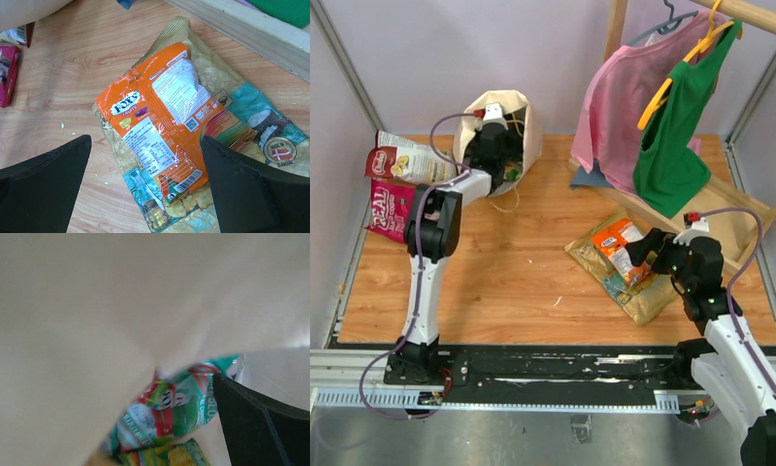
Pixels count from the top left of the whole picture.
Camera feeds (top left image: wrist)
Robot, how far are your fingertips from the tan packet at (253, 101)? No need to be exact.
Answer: about 0.15 metres
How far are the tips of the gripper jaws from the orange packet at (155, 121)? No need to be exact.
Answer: about 0.06 metres
